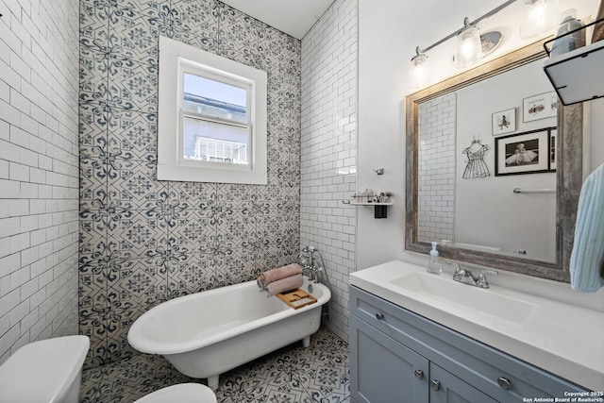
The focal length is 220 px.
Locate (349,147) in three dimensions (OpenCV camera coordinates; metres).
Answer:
(0.44, -0.50, 2.03)

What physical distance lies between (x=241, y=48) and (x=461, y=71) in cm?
209

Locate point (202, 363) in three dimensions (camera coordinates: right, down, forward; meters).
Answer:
(-0.66, 1.07, 1.44)

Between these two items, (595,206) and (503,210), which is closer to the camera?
(595,206)

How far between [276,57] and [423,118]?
6.30 ft

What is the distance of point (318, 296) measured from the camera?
2.12 metres

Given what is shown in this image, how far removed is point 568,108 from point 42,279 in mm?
2648

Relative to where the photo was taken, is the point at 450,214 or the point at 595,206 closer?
the point at 595,206

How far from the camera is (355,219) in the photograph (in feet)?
6.47

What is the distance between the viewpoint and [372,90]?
5.87 ft

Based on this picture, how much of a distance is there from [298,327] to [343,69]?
2386 millimetres

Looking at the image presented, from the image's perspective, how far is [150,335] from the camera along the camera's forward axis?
157cm

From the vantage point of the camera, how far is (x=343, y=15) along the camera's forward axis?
2.05 metres

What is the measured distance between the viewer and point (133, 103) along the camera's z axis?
1.84 metres

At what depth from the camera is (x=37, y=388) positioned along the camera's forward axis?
709mm

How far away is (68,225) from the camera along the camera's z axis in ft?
4.89

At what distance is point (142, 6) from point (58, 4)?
0.69 meters

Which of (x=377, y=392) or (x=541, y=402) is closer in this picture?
(x=541, y=402)

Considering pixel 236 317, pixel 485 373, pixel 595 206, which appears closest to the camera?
pixel 595 206

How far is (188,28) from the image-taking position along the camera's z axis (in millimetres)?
2041

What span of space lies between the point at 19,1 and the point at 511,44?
92.2 inches

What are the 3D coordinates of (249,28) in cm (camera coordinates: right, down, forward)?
(-57, -187, 236)

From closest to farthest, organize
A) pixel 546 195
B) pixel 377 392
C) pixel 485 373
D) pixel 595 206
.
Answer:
pixel 595 206
pixel 485 373
pixel 546 195
pixel 377 392
